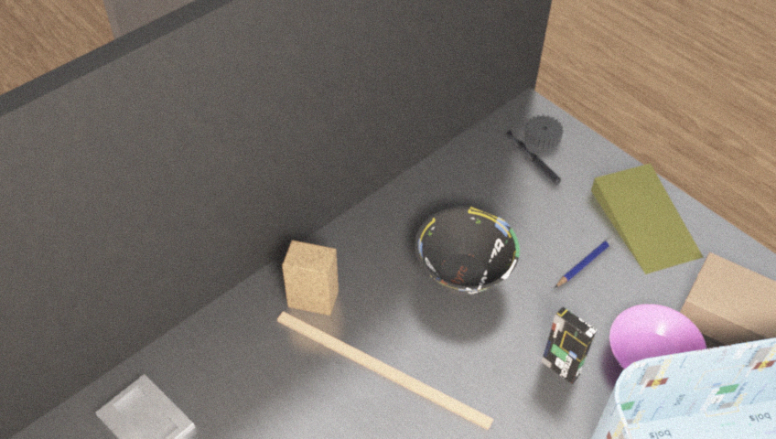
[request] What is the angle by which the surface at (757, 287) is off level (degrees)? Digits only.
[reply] 0
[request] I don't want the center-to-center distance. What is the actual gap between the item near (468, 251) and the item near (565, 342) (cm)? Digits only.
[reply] 7.0
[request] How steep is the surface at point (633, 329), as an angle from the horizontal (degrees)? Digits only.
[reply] 41
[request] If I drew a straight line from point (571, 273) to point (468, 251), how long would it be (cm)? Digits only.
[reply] 11.0
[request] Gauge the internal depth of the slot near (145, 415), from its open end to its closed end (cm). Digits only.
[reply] 0.6
